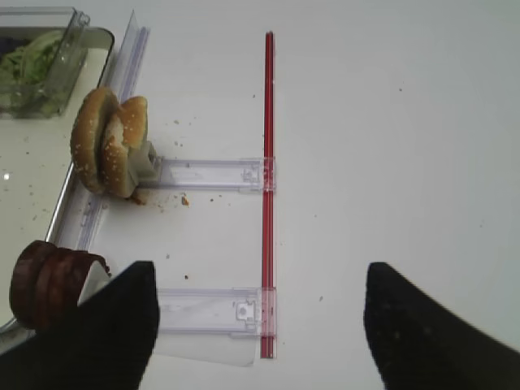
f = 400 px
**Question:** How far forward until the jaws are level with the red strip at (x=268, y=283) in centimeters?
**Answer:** 18.3

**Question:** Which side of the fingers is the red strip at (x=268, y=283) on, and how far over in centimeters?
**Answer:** right: 0.7

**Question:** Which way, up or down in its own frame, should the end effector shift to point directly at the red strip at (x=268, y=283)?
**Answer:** down

